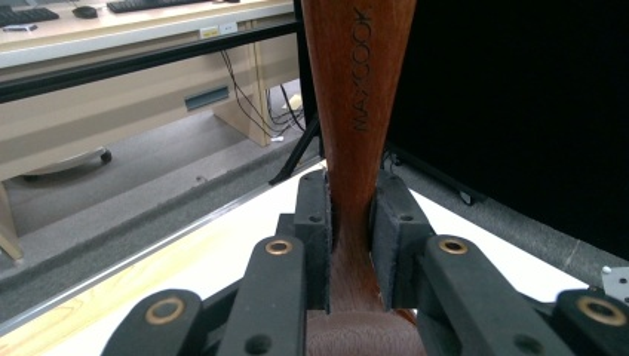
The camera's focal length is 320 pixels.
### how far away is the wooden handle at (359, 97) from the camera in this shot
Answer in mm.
71 millimeters.

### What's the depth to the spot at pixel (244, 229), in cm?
57.8 centimeters.

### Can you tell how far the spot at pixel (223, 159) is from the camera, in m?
2.066 meters.

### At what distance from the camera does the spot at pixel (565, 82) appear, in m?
0.824 meters.

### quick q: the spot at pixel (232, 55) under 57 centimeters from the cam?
No.

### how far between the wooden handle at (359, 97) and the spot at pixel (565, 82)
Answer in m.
1.014 meters.

